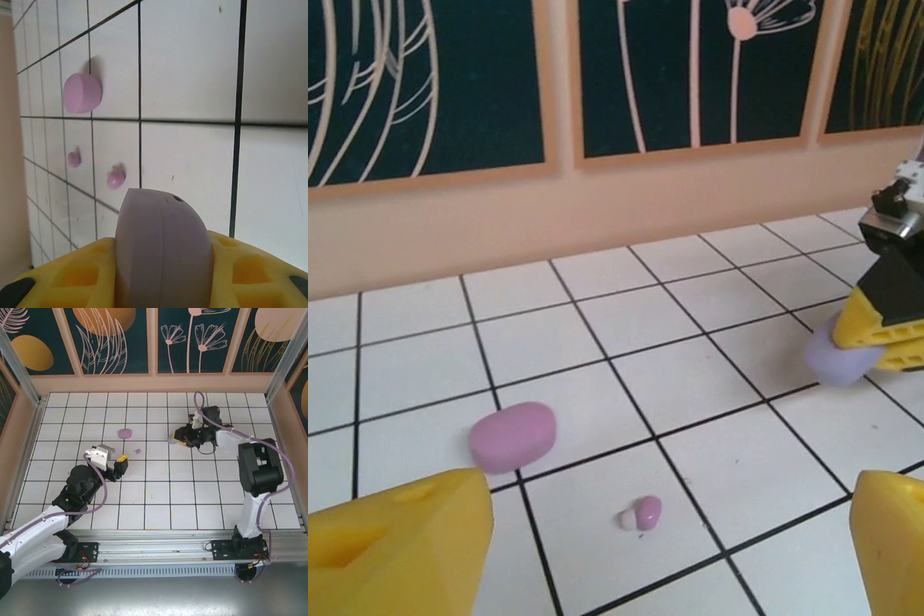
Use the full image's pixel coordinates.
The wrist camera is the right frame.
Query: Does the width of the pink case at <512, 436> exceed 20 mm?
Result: yes
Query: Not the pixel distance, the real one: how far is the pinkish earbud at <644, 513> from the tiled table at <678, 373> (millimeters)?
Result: The distance is about 150 mm.
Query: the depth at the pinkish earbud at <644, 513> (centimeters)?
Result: It's 31.0 cm away.
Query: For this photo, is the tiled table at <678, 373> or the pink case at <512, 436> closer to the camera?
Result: That's the pink case.
